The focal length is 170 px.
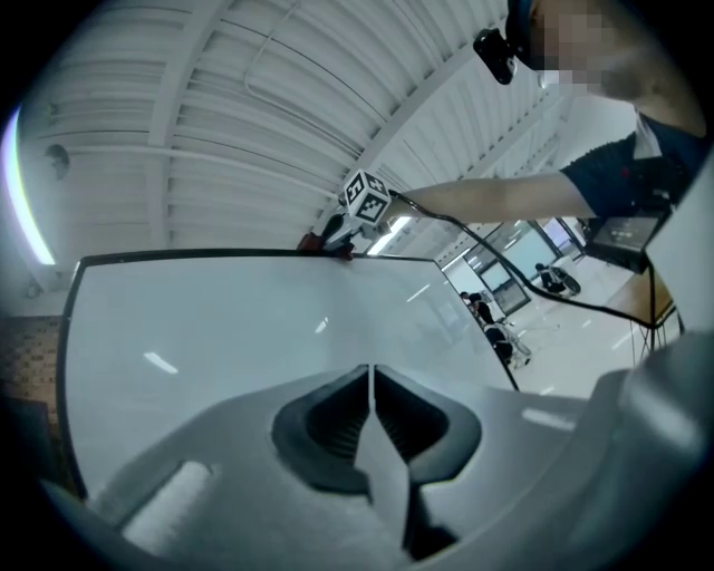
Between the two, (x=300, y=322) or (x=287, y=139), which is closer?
(x=300, y=322)

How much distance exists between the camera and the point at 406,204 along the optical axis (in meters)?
0.35

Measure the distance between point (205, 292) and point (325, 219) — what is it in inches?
64.85

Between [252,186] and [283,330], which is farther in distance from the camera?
[252,186]

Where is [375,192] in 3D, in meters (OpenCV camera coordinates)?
(0.018, -0.171, 0.291)

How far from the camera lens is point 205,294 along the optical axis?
0.569ft

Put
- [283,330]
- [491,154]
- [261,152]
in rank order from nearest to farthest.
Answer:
[283,330] < [261,152] < [491,154]

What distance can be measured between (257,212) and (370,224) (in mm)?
1435

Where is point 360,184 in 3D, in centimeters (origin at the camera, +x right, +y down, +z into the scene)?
(-0.8, -18.9, 29.3)

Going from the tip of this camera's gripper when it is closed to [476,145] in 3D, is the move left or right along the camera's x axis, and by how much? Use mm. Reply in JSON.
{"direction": "right", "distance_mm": 1510}

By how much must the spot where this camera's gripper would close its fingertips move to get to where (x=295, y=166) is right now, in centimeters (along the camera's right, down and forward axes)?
(-56.0, -98.7, 101.8)

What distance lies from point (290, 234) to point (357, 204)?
5.445 feet

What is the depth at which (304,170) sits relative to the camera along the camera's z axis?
1.19 metres

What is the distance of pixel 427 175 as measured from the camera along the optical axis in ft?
6.16

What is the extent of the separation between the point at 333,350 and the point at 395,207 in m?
0.32

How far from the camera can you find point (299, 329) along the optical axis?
23.0 cm

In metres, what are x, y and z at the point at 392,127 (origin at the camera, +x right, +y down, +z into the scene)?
(0.212, -1.255, 1.061)

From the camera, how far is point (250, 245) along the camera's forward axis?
5.002 feet

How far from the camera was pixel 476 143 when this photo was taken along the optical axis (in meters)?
1.64

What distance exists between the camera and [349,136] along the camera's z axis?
1107 millimetres

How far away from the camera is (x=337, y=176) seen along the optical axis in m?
1.39

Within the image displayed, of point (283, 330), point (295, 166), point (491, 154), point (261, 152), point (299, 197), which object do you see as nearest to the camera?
point (283, 330)

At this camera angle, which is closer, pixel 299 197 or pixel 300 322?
pixel 300 322

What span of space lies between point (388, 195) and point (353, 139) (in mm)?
1317

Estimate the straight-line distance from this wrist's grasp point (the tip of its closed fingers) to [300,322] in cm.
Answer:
16.4

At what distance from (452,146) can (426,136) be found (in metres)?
0.50
